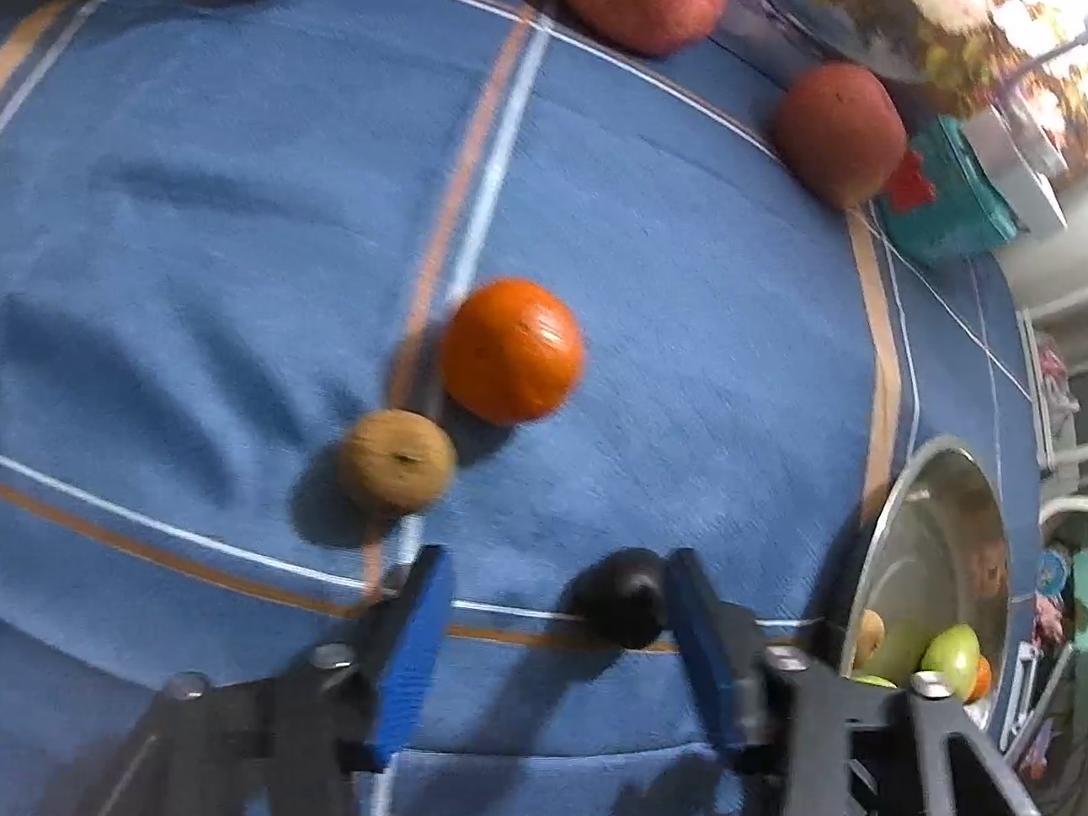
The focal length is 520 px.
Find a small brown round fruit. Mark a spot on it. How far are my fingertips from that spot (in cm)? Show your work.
Where the fingertips would meet: at (552, 555), depth ≈ 13.1 cm
Small brown round fruit: at (397, 461), depth ≈ 10.9 cm
Ahead = object depth - fingertip depth = 10.9 - 13.1 = -2.2 cm
Right of the fingertips ≈ -3.3 cm
Down from the fingertips ≈ -2.6 cm
Straight-line distance = sqrt(ahead^2 + right^2 + down^2) = sqrt((-2.2)^2 + (-3.3)^2 + (-2.6)^2) = 4.7 cm
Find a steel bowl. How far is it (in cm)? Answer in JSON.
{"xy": [935, 556], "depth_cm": 23.7}
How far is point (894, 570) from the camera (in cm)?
21.5
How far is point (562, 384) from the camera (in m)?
0.12
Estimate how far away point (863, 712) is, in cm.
6.3
